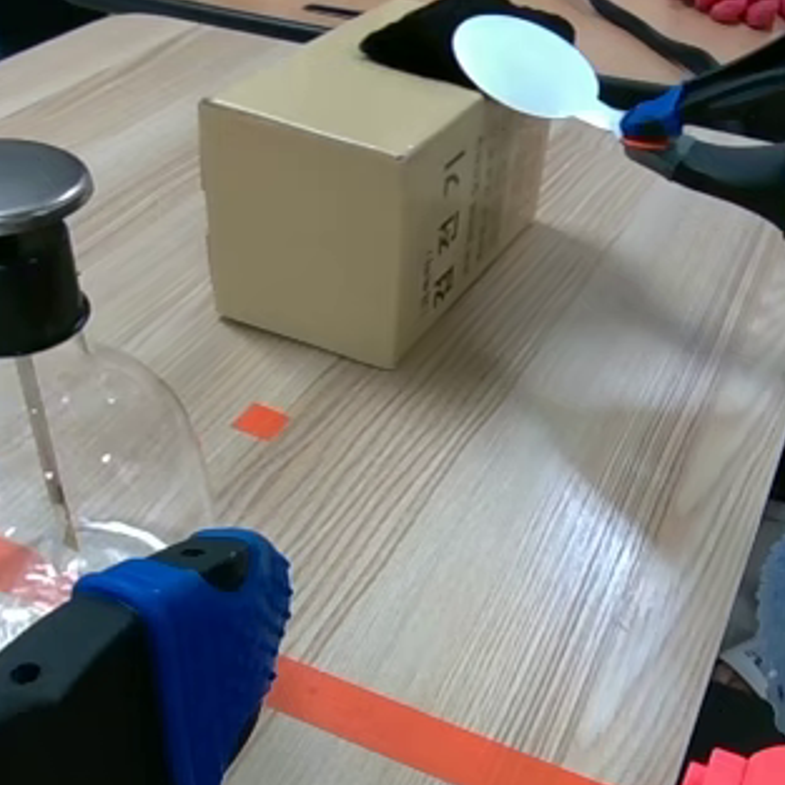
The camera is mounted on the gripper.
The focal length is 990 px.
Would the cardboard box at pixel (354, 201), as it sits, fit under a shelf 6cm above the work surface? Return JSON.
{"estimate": false}
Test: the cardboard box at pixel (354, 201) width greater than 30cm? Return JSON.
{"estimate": false}
